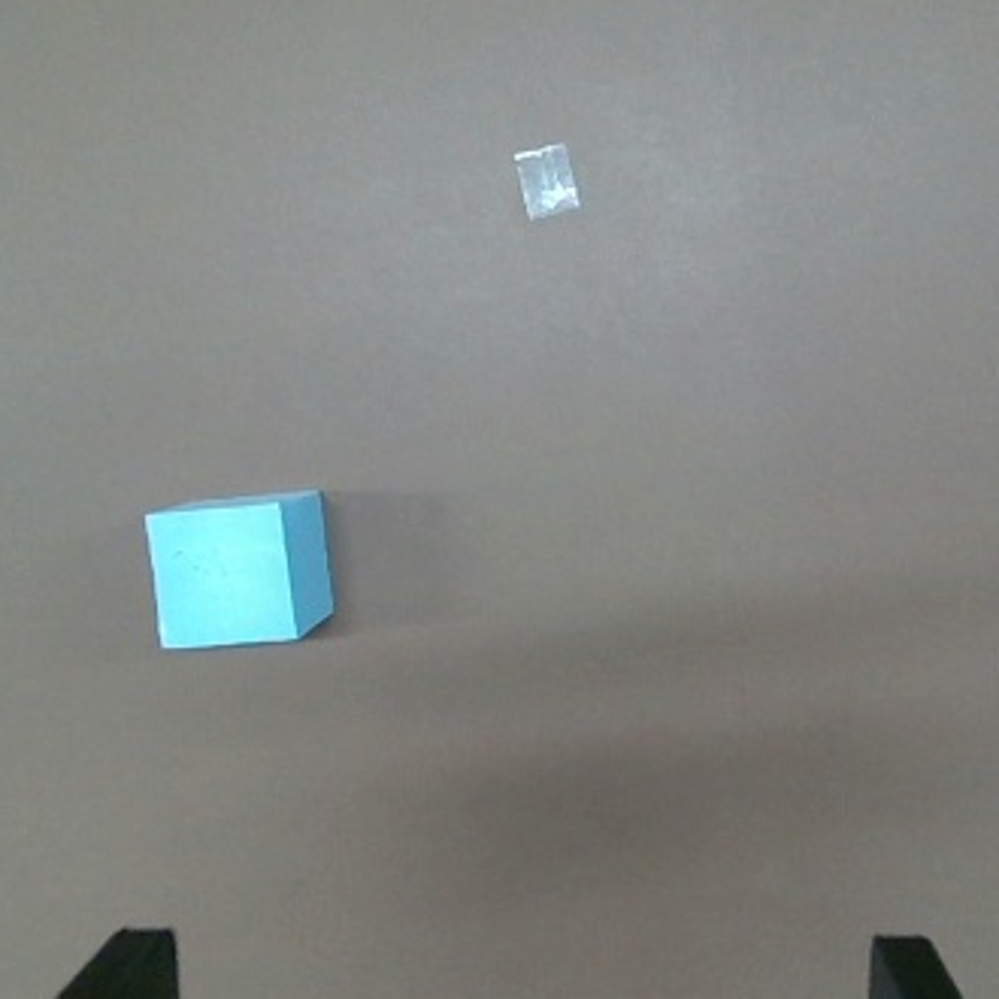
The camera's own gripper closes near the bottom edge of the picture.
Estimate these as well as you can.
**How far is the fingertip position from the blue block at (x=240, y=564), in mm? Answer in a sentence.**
Right now, the blue block at (x=240, y=564) is 373 mm from the gripper tips.

